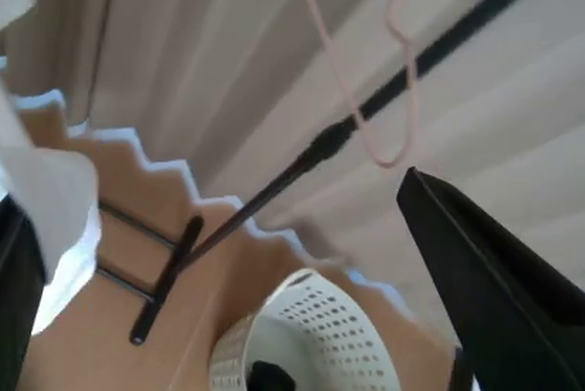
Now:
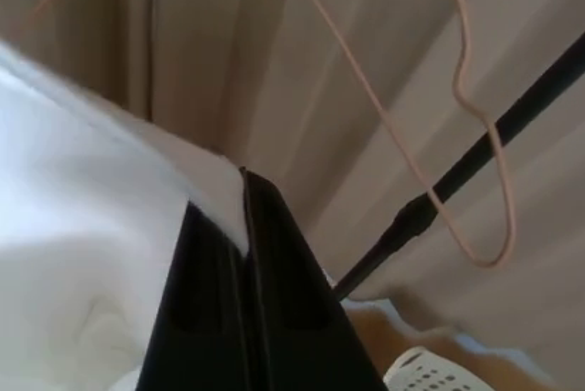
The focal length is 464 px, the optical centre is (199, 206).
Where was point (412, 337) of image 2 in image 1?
[309, 263]
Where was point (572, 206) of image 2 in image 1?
[460, 164]
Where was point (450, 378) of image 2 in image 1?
[331, 300]
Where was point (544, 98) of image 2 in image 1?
[452, 47]
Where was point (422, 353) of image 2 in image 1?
[311, 274]
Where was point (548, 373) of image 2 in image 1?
[410, 308]
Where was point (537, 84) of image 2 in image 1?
[449, 33]
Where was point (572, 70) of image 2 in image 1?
[477, 25]
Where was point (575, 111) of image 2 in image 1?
[481, 78]
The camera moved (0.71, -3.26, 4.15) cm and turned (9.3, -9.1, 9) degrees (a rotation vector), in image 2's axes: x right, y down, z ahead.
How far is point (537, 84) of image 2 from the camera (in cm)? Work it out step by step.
Match in image 1: (449, 33)
Lens distortion: small
Corrected for the turn = (449, 33) rotated by (-9.3, 9.1, -9) degrees = (509, 58)
Parallax in x = 509 − 537 = -28 px
Pixels from centre = 509 − 199 = 310 px
Depth = (focal length × move right − pixels from centre × move ahead) / parallax = (464 × 0.71 − 310 × 4.15) / (-28) = (329.44 − 1286.5) / (-28) = -957.06 / (-28) = 34.2 cm
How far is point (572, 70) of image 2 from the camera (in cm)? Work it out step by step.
Match in image 1: (477, 25)
Lens distortion: small
Corrected for the turn = (477, 25) rotated by (-9.3, 9.1, -9) degrees = (538, 44)
Parallax in x = 538 − 572 = -34 px
Pixels from centre = 538 − 199 = 339 px
Depth = (focal length × move right − pixels from centre × move ahead) / parallax = (464 × 0.71 − 339 × 4.15) / (-34) = (329.44 − 1406.85) / (-34) = -1077.41 / (-34) = 31.7 cm
